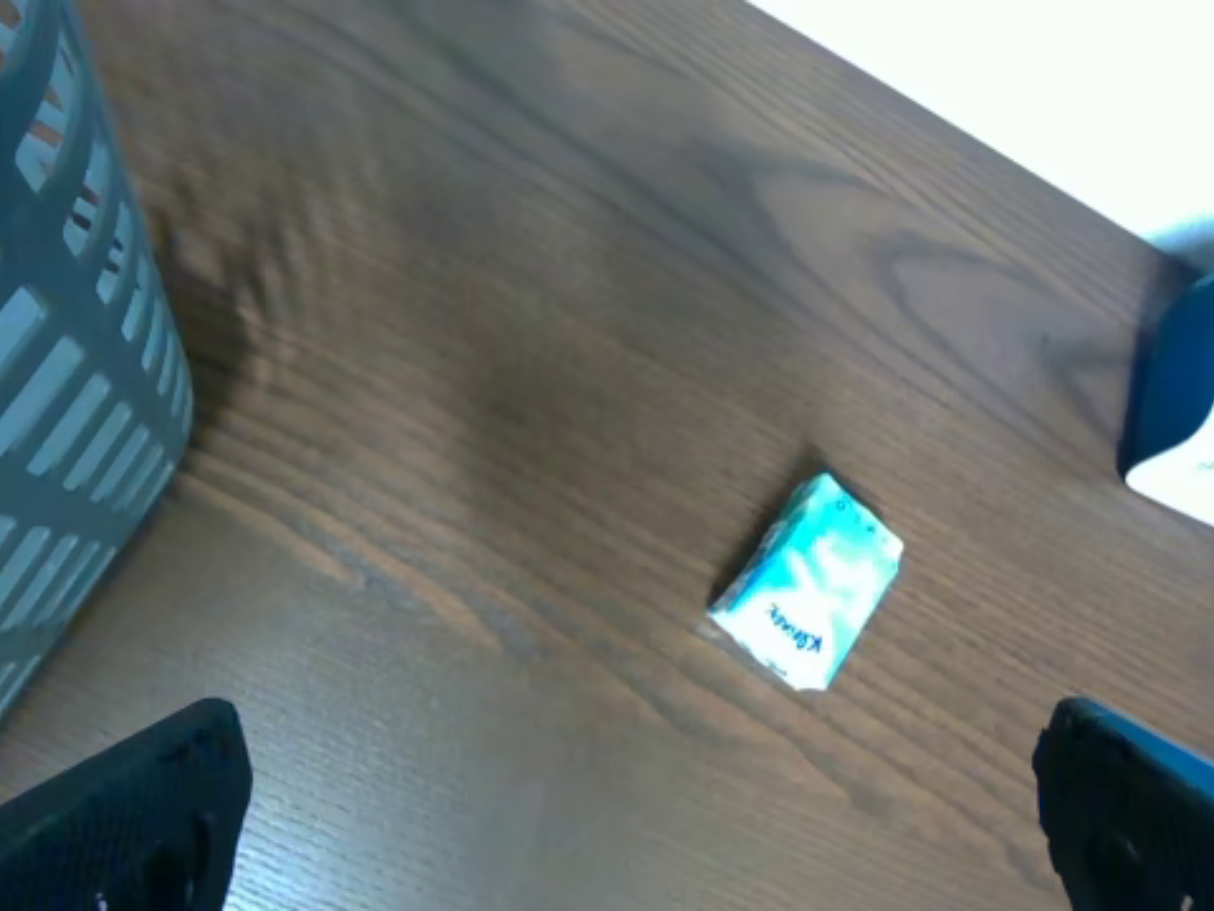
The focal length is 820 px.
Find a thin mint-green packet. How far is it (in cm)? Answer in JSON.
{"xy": [800, 598], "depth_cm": 32.9}
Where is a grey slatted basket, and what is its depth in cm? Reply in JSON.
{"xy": [3, 358], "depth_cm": 18.4}
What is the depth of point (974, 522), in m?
0.395
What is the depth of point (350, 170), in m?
0.356
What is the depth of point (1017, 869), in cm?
35.9
